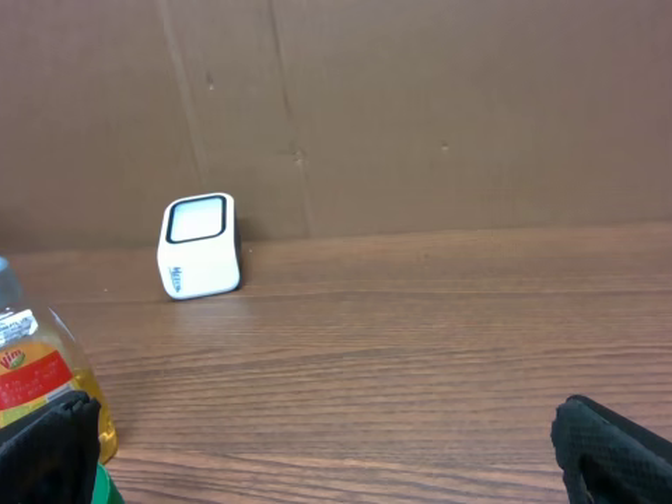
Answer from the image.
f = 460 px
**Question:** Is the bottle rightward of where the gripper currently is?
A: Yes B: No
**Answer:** B: No

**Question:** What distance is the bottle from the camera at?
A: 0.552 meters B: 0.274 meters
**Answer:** B: 0.274 meters

